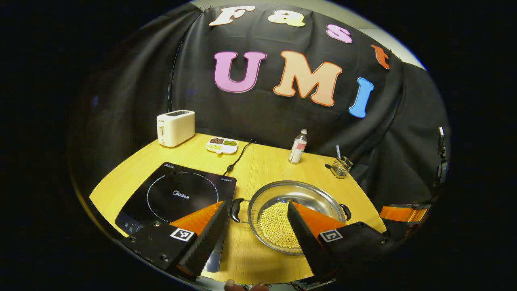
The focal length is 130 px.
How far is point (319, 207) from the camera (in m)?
0.335
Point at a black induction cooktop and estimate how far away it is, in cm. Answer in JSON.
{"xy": [180, 189], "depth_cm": 27.5}
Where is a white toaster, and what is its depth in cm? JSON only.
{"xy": [175, 122], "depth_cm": 48.1}
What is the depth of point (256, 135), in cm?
77.7
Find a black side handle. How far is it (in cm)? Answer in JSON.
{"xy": [347, 213], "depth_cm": 29.9}
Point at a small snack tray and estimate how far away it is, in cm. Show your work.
Location: (219, 144)
Opposite edges: (206, 143), (237, 148)
Span in pixels = √((237 - 206)² + (148 - 143)²) = 31 px
Physical span ≈ 16.3 cm
Depth = focal length · physical span / span in pixels = 130 · 16.3 / 31 = 68.4 cm
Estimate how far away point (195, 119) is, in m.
0.771
